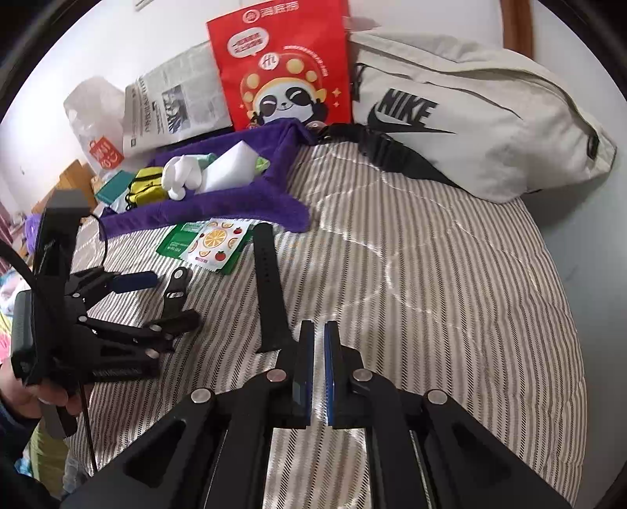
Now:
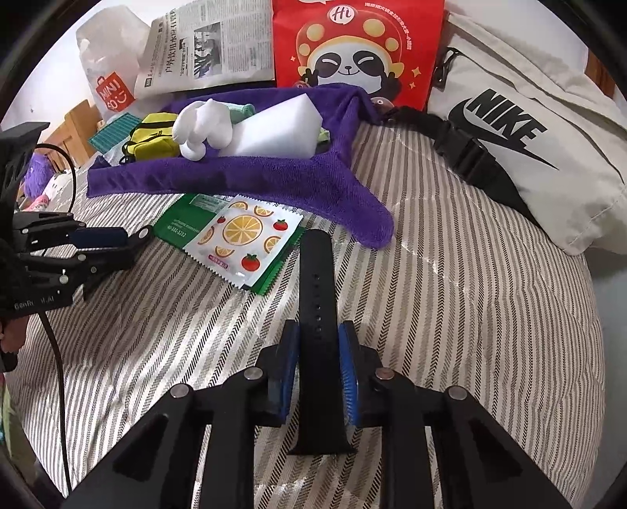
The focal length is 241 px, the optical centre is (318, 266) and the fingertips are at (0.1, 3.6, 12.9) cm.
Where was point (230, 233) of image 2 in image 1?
[207, 242]
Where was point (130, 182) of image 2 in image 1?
[136, 223]
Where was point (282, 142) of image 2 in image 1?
[230, 178]
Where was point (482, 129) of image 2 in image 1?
[390, 123]
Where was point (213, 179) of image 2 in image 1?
[193, 211]
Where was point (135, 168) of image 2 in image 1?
[138, 212]
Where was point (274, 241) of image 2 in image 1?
[234, 241]
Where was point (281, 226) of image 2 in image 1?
[238, 231]
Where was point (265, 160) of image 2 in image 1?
[222, 192]
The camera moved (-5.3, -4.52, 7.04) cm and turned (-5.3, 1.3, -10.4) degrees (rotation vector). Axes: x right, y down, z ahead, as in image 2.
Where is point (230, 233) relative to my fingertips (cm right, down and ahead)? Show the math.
In image 1: (207, 242)
Lens distortion: too large to triangulate
Depth by eye ≈ 15.7 cm
Right of the camera ≈ -6.1 cm
Down from the camera ≈ -2.3 cm
From the fingertips = (right, down, depth) - fingertips = (-6.1, -2.3, 15.7) - (0.1, 3.6, 12.9) = (-6.2, -5.9, 2.8) cm
Between the fingers? no
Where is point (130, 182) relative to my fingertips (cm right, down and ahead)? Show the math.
In image 1: (136, 223)
Lens distortion: too large to triangulate
Depth by eye ≈ 19.1 cm
Right of the camera ≈ -20.5 cm
Down from the camera ≈ -9.2 cm
From the fingertips = (right, down, depth) - fingertips = (-20.5, -9.2, 19.1) - (0.1, 3.6, 12.9) = (-20.6, -12.8, 6.2) cm
Between the fingers? no
